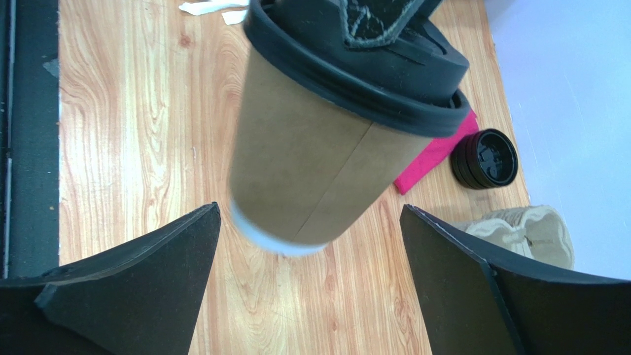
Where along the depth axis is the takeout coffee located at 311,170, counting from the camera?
11.3 centimeters
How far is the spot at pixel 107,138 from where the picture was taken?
30.9 centimeters
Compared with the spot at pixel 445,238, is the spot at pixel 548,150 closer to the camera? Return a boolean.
false
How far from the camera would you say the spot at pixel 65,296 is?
5.8 centimeters
